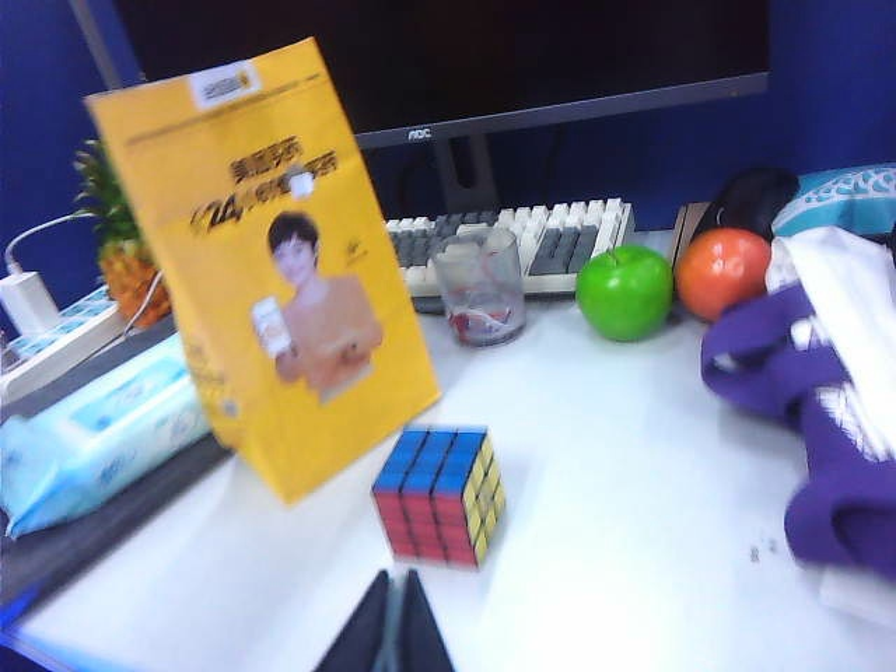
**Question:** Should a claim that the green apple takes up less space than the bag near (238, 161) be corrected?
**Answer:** No.

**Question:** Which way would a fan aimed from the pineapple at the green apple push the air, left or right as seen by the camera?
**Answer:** Right.

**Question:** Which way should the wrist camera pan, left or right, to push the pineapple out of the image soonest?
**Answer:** Right.

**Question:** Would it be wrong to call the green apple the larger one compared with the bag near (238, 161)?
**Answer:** Yes.

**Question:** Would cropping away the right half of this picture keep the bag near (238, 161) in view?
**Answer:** Yes.

